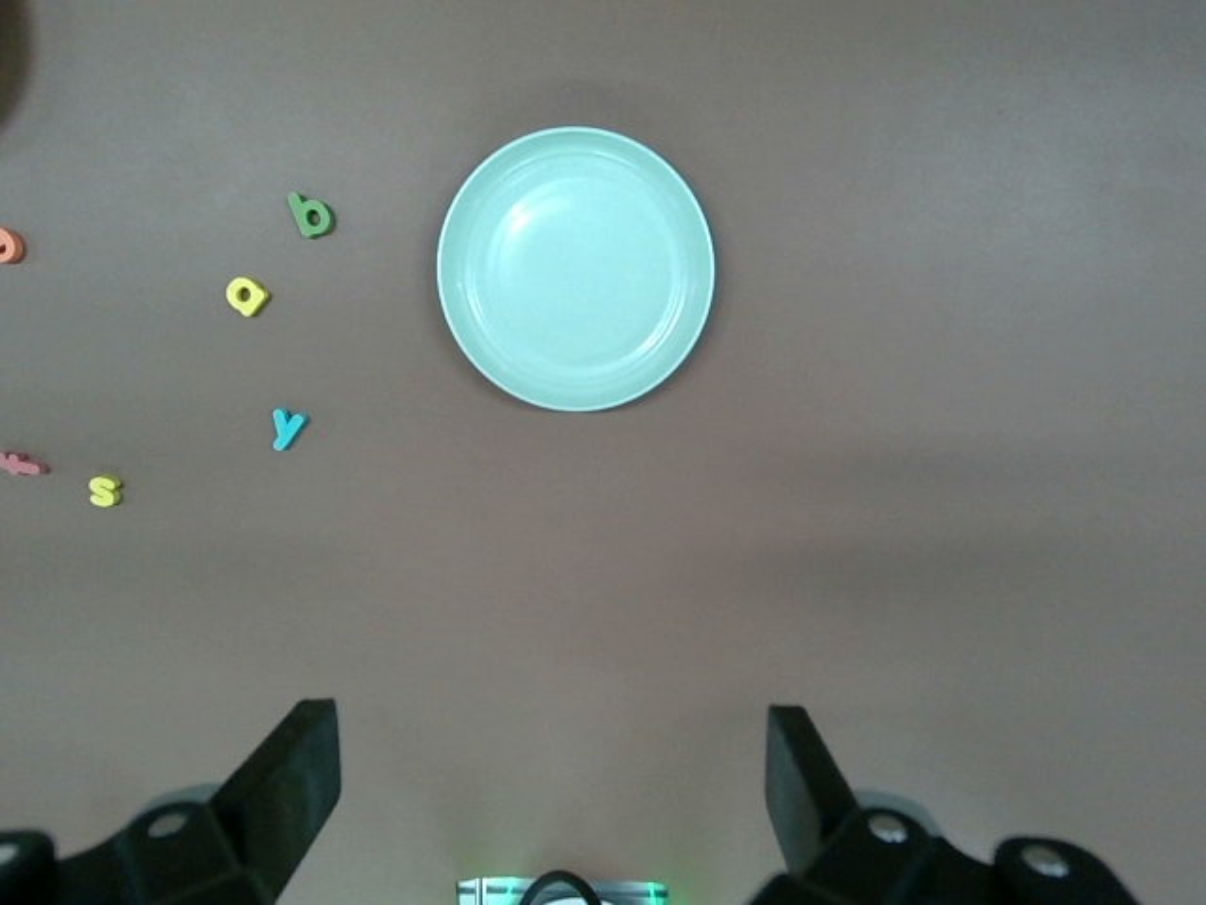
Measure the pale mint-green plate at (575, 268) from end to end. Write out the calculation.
Actual size ≈ 19.9 cm
Endpoints: (575, 127), (575, 411)
Apparent size = 411 - 127 = 284 px
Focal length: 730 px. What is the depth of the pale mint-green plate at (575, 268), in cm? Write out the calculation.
Depth = focal length * actual size / apparent size = 730 * 19.9 / 284 = 51.2 cm
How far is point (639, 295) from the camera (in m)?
0.543
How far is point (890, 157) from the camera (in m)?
0.525
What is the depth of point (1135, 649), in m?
0.620
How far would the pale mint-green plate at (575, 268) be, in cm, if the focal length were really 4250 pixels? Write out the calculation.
Depth = focal length * actual size / apparent size = 4250 * 19.9 / 284 = 297.8 cm
